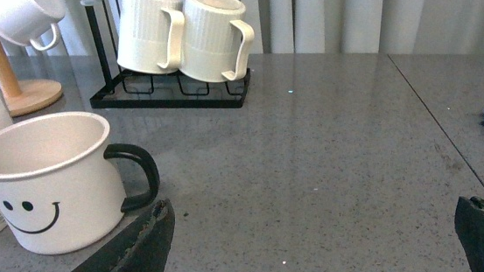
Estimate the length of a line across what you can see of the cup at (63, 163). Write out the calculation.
True span ≈ 11.7 cm
Edge pixels: (37, 118), (105, 234)
Apparent span = √((105 − 37)² + (234 − 118)²) = 134 px
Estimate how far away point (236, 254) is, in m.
0.277
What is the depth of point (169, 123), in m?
0.462
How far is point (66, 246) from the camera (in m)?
0.268
